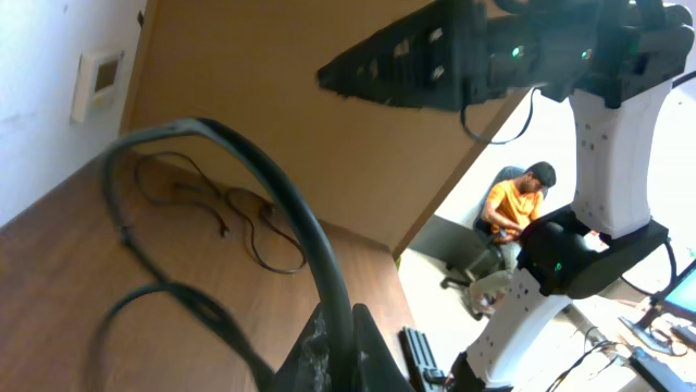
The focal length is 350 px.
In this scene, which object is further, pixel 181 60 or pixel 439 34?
pixel 181 60

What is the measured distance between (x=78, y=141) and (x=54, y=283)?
0.972 feet

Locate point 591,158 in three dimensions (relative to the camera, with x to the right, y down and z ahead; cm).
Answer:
(25.2, -4.0, 36.3)

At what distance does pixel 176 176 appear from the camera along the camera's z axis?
87.1cm

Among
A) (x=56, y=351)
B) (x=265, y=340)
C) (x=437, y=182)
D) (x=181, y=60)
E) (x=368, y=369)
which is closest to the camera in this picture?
(x=368, y=369)

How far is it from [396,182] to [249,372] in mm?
621

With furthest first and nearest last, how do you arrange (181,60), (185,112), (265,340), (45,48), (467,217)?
1. (467,217)
2. (185,112)
3. (181,60)
4. (265,340)
5. (45,48)

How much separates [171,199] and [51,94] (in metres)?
0.31

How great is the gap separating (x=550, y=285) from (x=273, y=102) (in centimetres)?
69.4

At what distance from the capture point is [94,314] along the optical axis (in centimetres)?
49.9

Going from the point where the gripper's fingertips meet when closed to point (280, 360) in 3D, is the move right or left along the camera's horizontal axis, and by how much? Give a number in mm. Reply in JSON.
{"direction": "left", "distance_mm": 113}

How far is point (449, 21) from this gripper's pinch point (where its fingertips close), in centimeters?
18.6

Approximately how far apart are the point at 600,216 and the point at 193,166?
877 mm

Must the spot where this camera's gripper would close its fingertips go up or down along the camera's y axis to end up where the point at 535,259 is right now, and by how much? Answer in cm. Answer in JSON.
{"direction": "down", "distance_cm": 4.6}

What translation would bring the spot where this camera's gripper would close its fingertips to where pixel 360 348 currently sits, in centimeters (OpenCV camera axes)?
(0.3, -0.4, -2.7)

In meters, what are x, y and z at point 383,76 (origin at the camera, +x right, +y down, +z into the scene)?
(0.022, -0.074, 0.219)

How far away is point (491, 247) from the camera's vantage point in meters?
2.75

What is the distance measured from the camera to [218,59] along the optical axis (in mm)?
800

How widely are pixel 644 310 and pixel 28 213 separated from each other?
2128mm

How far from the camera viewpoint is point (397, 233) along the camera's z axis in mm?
1092

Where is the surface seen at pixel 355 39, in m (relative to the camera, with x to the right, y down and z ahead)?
(0.015, -0.355, 0.797)

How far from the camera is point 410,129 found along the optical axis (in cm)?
91.4

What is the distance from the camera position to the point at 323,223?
1032mm

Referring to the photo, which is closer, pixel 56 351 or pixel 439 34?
pixel 439 34

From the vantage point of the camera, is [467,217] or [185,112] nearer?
[185,112]

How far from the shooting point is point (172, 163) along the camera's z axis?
0.91 meters

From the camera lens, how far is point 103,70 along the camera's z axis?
0.61m
